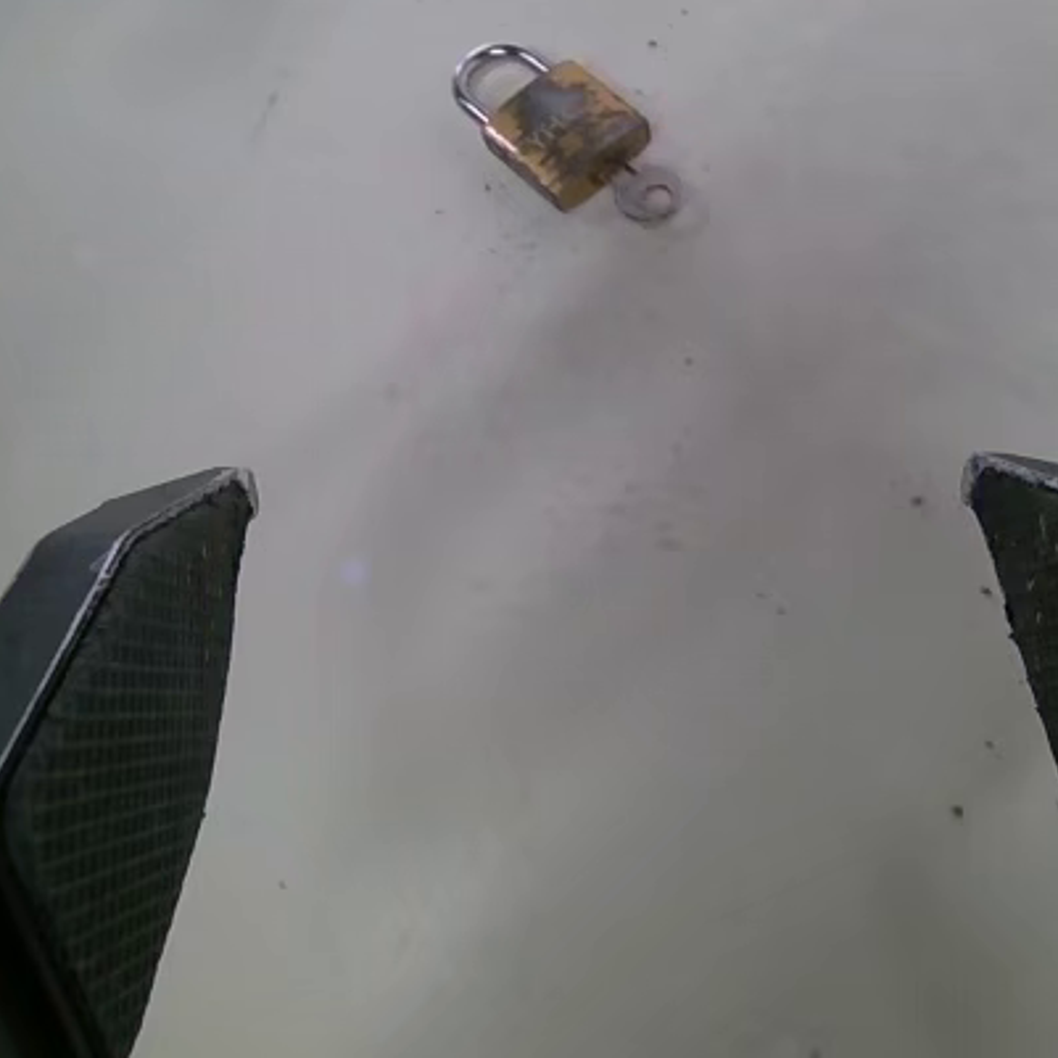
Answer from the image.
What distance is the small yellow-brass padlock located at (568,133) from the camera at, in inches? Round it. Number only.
7
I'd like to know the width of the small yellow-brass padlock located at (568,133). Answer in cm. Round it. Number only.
2
